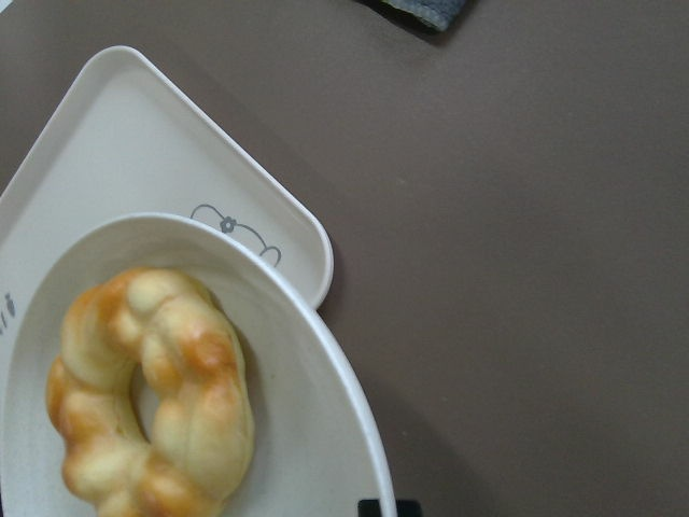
As seen in the photo, which lies farther from the camera: the surface at (241, 308) or the surface at (466, 421)? -> The surface at (466, 421)
Give me the depth of the surface at (370, 236). No need to be exact. -> 260 mm
Which one is closer to the lens, the surface at (410, 231) or the surface at (130, 400), in this image? -> The surface at (130, 400)
